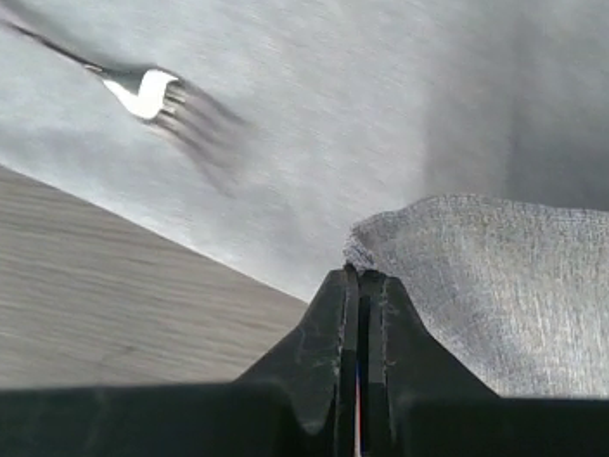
Operator: Looking at this photo, what's the depth of point (407,92)?
Robot: approx. 19.6 cm
Operator: At what distance from the camera does point (168,175) appear?
Robot: approx. 24.1 cm
Operator: Tell me the distance from the camera to point (9,218).
Robot: approx. 30.0 cm
Operator: distance from camera to point (561,194)?
Robot: approx. 18.4 cm
Operator: Is point (234,328) farther from the camera than point (599,120)? Answer yes or no.
Robot: yes
